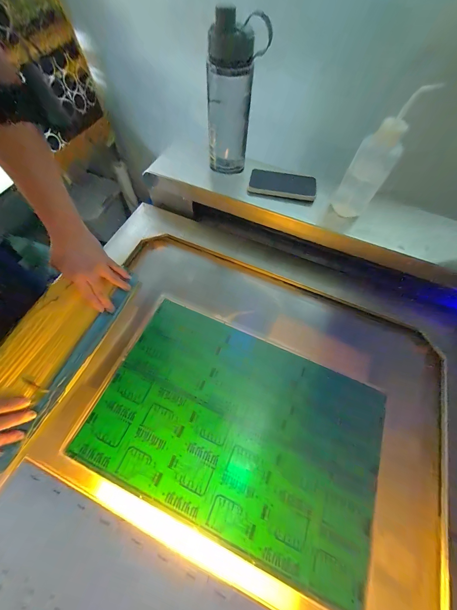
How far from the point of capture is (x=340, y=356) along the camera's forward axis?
61.3cm

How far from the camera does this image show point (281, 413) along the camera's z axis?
1.416ft

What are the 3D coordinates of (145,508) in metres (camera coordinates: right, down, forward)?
(-0.132, 0.324, 0.357)

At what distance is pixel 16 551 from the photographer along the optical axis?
1.099 ft

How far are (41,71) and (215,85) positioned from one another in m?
0.982

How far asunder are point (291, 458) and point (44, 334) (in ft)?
1.626

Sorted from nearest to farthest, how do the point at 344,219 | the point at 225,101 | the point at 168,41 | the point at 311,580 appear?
1. the point at 311,580
2. the point at 225,101
3. the point at 344,219
4. the point at 168,41

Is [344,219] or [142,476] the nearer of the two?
[142,476]

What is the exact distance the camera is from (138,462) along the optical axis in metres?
0.384

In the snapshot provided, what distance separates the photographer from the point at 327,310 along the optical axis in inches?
23.98

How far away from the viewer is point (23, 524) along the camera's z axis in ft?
1.137

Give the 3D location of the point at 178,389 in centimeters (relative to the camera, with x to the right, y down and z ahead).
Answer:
(-9.7, 16.5, 43.7)

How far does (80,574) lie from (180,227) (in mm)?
673

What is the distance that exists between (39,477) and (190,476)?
248mm

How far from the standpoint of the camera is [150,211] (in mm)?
615

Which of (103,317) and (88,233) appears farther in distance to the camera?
(103,317)

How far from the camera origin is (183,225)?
0.615 metres

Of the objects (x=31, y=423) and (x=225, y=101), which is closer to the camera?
(x=31, y=423)

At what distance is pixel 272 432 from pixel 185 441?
0.520 feet

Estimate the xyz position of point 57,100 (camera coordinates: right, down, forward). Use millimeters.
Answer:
(-730, -874, 958)

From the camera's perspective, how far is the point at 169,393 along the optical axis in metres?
0.432

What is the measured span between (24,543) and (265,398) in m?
0.431

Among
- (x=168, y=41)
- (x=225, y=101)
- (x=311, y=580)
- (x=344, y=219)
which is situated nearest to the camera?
(x=311, y=580)
